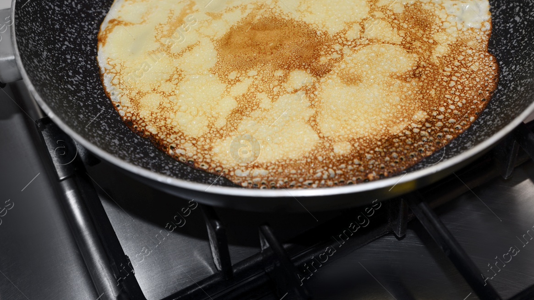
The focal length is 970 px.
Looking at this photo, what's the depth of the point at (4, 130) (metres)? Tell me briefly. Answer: The distance from the camera to the point at (4, 130) is 0.456 metres.
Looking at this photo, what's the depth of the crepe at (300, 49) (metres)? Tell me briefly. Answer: The distance from the camera to the crepe at (300, 49) is 0.471 metres.
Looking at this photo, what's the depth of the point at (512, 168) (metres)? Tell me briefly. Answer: The distance from the camera to the point at (512, 168) is 0.424 metres.
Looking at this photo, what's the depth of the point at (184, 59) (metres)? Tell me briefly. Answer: The distance from the camera to the point at (184, 59) is 0.467 metres.
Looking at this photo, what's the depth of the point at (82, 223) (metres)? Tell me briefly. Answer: The distance from the camera to the point at (82, 223) is 0.413 metres.
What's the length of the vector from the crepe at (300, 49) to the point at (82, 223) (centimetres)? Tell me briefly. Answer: Measured point to point, the crepe at (300, 49) and the point at (82, 223) are 13.1 centimetres apart.
